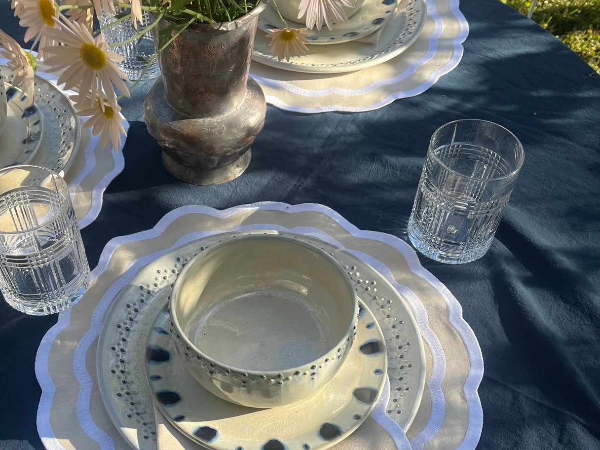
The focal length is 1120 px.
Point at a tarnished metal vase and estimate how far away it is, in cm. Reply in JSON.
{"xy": [207, 102], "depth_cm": 95.8}
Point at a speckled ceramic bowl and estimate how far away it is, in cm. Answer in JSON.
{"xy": [262, 319], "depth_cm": 88.8}
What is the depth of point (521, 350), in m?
0.912
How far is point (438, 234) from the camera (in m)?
0.975
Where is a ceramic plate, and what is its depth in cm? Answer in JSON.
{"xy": [151, 301], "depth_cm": 91.6}
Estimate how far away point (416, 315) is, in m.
0.924
